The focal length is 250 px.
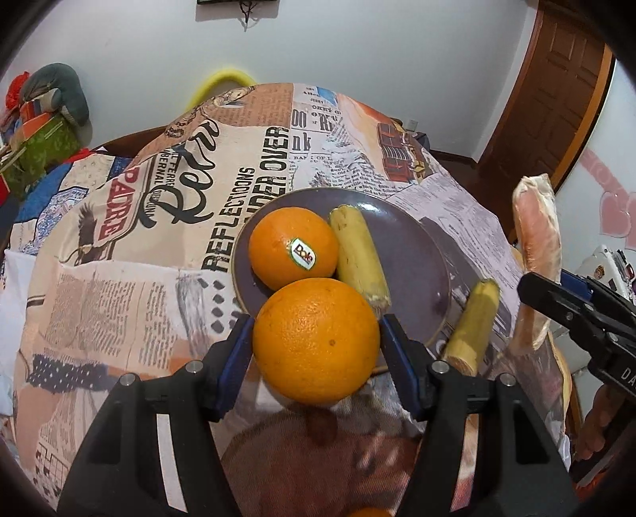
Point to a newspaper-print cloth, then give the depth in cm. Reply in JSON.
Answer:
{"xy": [119, 278], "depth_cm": 15.7}

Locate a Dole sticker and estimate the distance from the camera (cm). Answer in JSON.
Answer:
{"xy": [292, 249], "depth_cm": 15.4}

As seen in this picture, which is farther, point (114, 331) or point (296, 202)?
point (296, 202)

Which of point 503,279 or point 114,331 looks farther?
point 503,279

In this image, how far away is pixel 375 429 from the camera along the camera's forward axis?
133 millimetres

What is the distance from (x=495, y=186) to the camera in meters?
1.68

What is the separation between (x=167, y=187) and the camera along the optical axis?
27.5 cm

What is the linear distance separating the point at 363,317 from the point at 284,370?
0.136 feet

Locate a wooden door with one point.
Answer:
[549,92]

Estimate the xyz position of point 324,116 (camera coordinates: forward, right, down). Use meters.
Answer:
(0.450, 0.011, -0.291)

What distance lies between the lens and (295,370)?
0.295ft

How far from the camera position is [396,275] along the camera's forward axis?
216 millimetres

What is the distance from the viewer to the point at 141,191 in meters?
0.25

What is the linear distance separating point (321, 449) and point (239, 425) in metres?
0.05

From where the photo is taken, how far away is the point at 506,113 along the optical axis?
52.35 inches

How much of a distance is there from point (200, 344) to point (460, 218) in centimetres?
33.6

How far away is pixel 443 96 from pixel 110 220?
1967 mm

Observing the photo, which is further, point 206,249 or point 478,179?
point 478,179

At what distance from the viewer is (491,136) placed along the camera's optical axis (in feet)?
5.18

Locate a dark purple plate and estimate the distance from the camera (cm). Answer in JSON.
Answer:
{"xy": [417, 259], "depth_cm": 22.8}

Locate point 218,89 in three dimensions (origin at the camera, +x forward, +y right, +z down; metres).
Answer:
(0.983, -0.528, -0.875)
